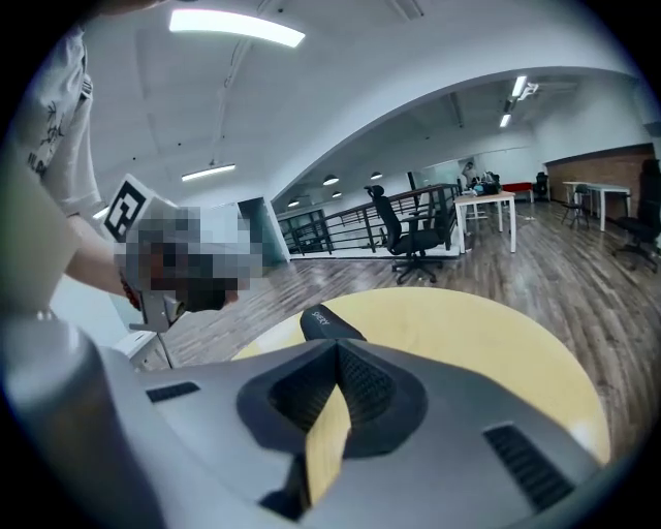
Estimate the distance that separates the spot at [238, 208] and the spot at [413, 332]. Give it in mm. About 5152 millimetres
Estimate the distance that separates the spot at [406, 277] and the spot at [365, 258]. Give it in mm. About 1217 millimetres
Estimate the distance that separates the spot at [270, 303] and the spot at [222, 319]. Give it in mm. About 940 millimetres
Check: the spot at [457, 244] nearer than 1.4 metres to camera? No
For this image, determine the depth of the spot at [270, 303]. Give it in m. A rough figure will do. About 2.39 metres
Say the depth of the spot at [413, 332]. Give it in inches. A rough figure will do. About 9 inches
